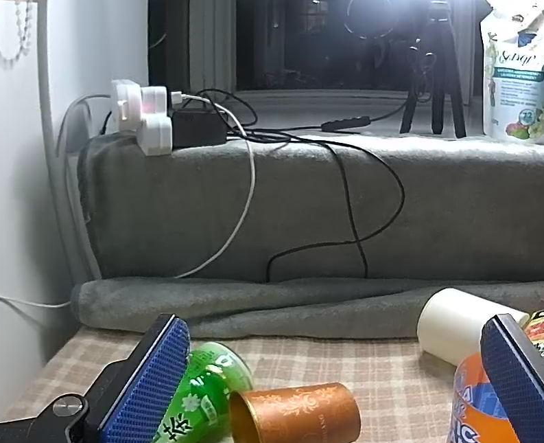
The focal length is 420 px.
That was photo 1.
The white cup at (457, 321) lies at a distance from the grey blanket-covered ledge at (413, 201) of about 0.133 m.
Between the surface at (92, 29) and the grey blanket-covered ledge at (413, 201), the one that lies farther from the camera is the surface at (92, 29).
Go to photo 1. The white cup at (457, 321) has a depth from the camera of 0.350 m.
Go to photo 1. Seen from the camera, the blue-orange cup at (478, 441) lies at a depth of 0.178 m.
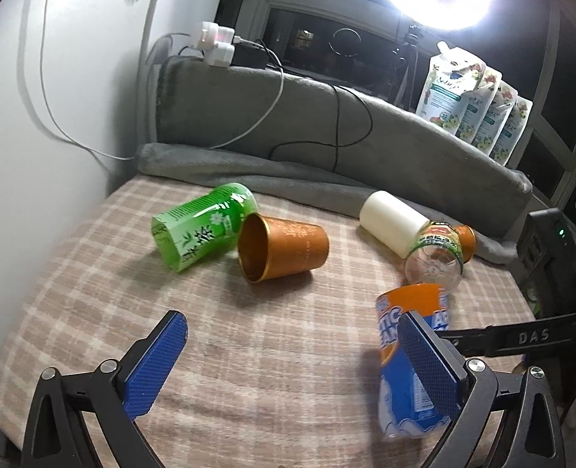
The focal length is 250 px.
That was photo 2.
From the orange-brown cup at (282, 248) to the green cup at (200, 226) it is 0.082 m.
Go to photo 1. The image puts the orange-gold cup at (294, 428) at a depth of 0.259 m.
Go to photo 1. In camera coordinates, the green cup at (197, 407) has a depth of 0.290 m.
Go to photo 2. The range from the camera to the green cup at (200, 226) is 0.234 m.
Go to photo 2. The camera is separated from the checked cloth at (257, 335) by 0.212 m.
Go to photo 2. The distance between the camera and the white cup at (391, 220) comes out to 0.340 m.
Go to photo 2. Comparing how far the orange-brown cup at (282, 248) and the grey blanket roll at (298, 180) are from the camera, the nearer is the orange-brown cup.
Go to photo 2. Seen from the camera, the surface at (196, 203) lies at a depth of 0.251 m.
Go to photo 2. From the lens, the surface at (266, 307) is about 0.241 m away.
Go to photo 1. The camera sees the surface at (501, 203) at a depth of 0.401 m.
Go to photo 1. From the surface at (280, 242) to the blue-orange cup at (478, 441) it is 0.308 m.
